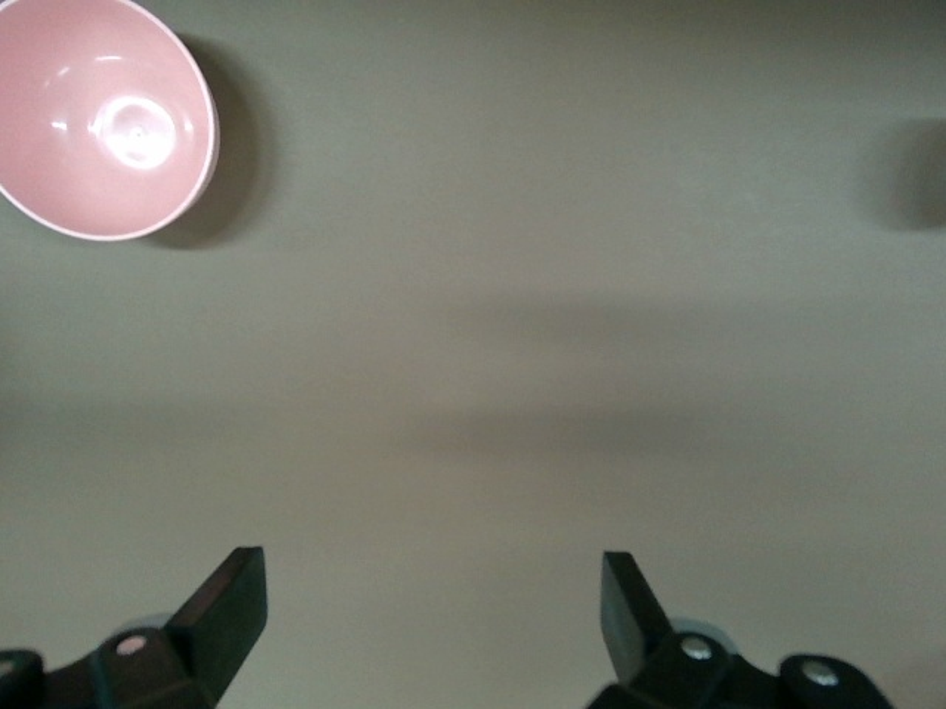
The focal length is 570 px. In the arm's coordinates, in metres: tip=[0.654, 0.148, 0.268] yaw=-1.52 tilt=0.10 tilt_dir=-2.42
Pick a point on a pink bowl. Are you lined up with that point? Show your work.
Pink bowl: pixel (110, 132)
Spot straight below the gripper: (435, 368)
Offset right in the picture ~ -0.204 m
Offset up in the picture ~ 0.166 m
Picture right, in the arm's axes = (cos(yaw), sin(yaw)) = (cos(-1.52), sin(-1.52)) = (0.051, -0.999)
Picture up, in the arm's axes = (-sin(yaw), cos(yaw)) = (0.999, 0.051)
Move = offset right * picture right + offset up * picture up = -0.204 * (0.051, -0.999) + 0.166 * (0.999, 0.051) = (0.155, 0.212) m
Target = tip + move = (0.654, 0.148) + (0.155, 0.212) = (0.809, 0.360) m
Length of the move = sqrt(0.155**2 + 0.212**2) = 0.263 m
Lined up (within 0.02 m)? 0.263 >= 0.02, so no
